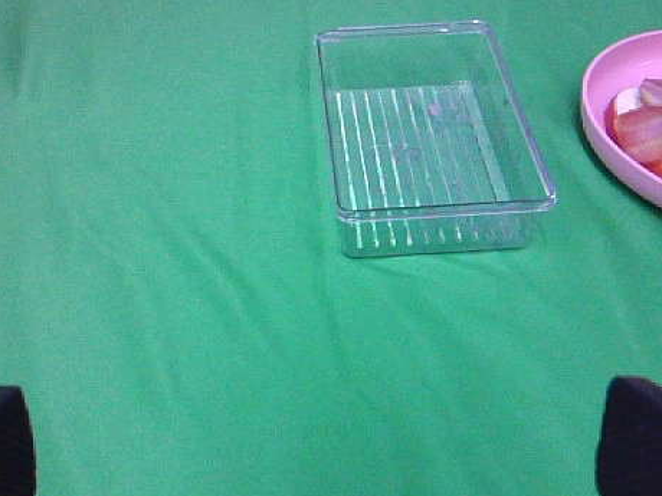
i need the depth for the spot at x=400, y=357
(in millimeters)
413 mm

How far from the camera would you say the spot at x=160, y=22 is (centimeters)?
62.4 cm

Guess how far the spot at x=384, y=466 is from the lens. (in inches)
14.6 in

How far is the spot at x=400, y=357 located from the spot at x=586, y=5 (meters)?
0.411 m

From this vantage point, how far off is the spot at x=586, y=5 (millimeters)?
646 mm

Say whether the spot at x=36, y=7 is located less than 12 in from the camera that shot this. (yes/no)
no

